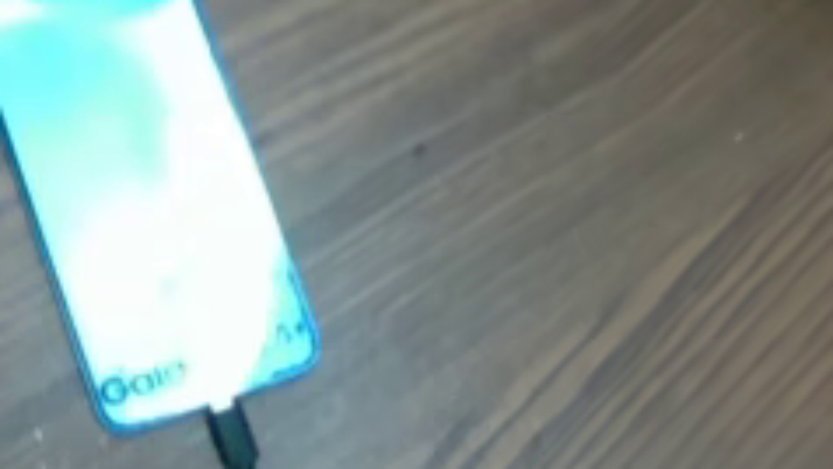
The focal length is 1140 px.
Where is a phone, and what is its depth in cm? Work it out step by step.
Position in the image: (120, 124)
Opposite edges: (34, 217), (249, 145)
Span in the image = sqrt((249 - 34)**2 + (217 - 145)**2) = 227 px
Actual span ~ 7.4 cm
Depth = focal length * actual span / span in the image = 1140 * 7.4 / 227 = 37.2 cm
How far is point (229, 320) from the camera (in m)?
0.385
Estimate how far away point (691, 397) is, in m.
0.444
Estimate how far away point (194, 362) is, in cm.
37.9
